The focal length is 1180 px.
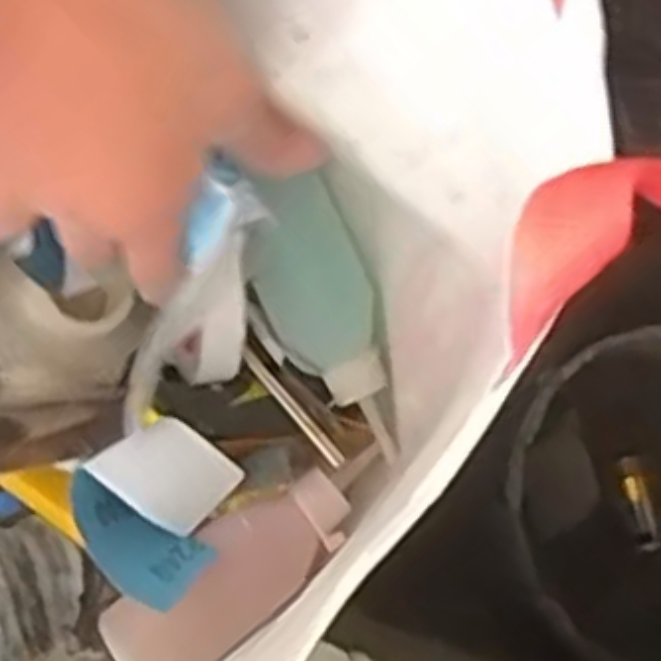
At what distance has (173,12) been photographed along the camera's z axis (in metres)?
0.390

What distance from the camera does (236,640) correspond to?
490mm

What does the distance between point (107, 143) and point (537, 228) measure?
0.689 feet

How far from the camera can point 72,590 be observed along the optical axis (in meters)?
0.487

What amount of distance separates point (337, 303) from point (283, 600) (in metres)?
0.125

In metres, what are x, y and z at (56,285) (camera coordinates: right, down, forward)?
(-0.114, -0.019, 0.487)

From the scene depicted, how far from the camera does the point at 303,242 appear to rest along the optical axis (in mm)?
494

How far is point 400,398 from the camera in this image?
0.501 metres

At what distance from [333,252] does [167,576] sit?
0.481ft

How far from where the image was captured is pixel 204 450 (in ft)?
1.566

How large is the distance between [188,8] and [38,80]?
0.056 meters

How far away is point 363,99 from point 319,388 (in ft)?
0.465

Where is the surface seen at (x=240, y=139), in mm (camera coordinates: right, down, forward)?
(-33, -71, 429)

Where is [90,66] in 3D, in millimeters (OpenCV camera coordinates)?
(-79, -87, 381)

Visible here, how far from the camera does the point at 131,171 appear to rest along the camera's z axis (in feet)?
1.331

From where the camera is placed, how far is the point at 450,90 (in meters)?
0.400

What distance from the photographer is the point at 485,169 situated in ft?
1.347
